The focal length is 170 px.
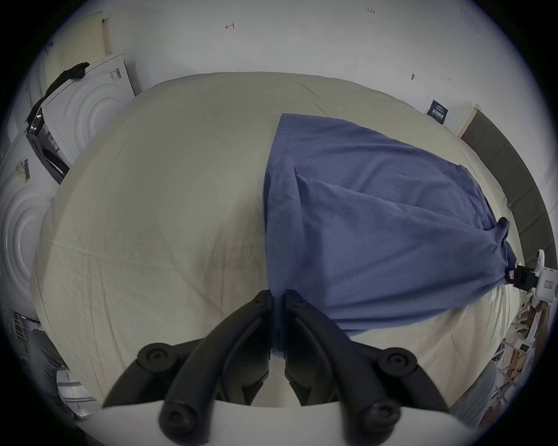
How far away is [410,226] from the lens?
0.577 ft

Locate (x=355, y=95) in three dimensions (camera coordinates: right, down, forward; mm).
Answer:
(258, -431, 406)

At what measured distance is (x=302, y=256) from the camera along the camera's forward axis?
15.4 cm

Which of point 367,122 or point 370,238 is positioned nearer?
point 370,238

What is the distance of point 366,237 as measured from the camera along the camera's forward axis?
0.169 metres

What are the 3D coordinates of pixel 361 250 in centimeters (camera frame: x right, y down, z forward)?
(8.9, 2.9, 16.2)

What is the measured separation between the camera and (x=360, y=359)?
4.5 centimetres

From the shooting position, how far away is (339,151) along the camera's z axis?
22.8 centimetres

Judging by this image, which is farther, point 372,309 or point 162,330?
point 372,309

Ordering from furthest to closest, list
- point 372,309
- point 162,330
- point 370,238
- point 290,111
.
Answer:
1. point 290,111
2. point 370,238
3. point 372,309
4. point 162,330

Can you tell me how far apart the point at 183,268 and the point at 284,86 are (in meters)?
0.514

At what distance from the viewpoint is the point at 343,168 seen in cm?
21.3

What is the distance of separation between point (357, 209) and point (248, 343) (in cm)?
17.1

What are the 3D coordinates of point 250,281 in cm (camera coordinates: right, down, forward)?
(-2.5, 5.0, 13.5)

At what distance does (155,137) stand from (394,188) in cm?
43.5

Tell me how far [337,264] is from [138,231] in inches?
8.84

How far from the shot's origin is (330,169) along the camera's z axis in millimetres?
210

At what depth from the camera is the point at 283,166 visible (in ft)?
0.630

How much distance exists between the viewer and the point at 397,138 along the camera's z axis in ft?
0.911

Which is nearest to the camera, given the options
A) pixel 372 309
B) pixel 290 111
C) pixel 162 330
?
pixel 162 330

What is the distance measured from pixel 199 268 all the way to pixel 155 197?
0.116 m

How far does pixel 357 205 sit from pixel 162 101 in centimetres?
61.8

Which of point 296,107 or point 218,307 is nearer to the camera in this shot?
point 218,307
